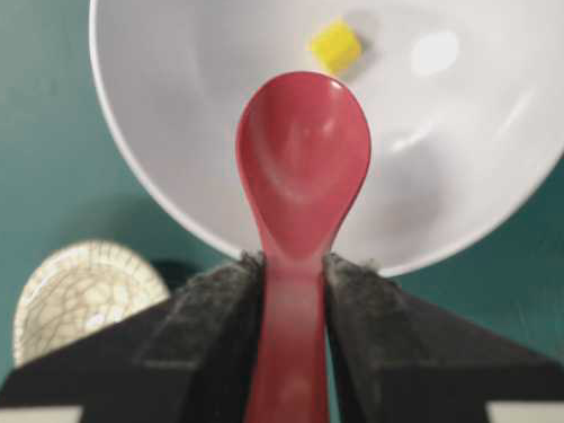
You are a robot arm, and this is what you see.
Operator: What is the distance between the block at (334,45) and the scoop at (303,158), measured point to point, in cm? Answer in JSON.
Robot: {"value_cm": 8}
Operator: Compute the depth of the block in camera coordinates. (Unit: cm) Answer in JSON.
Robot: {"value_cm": 25}
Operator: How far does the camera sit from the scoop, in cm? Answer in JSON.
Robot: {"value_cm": 18}
